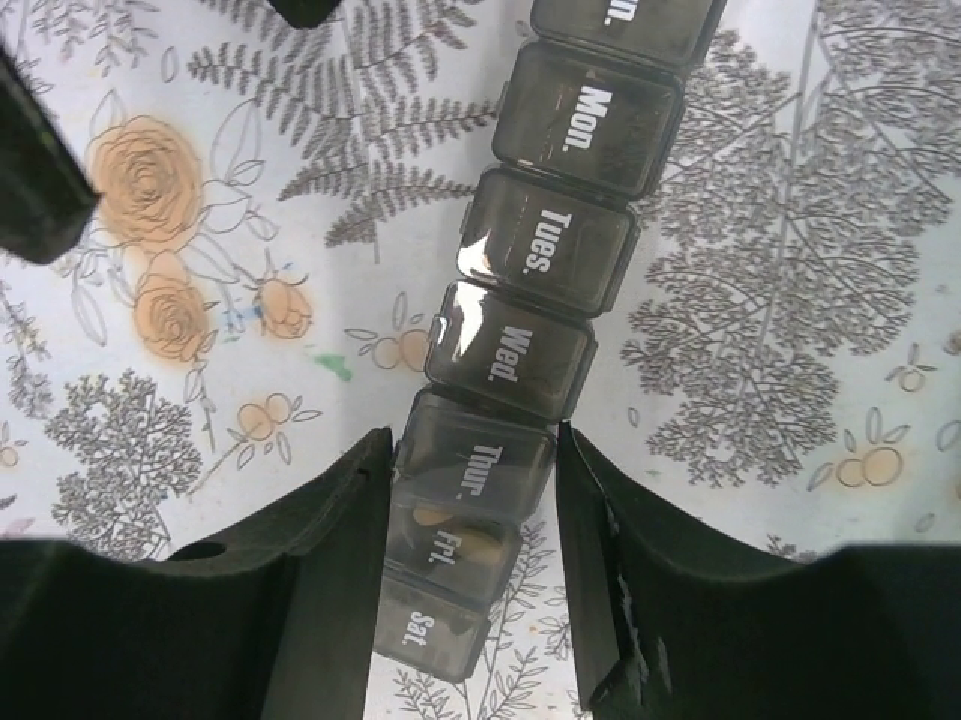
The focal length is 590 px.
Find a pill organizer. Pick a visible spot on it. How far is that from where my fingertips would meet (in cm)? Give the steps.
Where the fingertips would meet: at (475, 442), depth ≈ 14.9 cm
Pill organizer: at (592, 104), depth ≈ 13.1 cm
Ahead = object depth − fingertip depth = 13.1 − 14.9 = -1.8 cm
Right of the fingertips ≈ 2.6 cm
Down from the fingertips ≈ -7.8 cm
Total distance = √(ahead² + right² + down²) = √((-1.8)² + 2.6² + (-7.8)²) = 8.4 cm
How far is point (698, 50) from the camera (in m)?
0.127
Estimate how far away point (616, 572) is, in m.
0.082
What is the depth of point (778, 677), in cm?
4.5
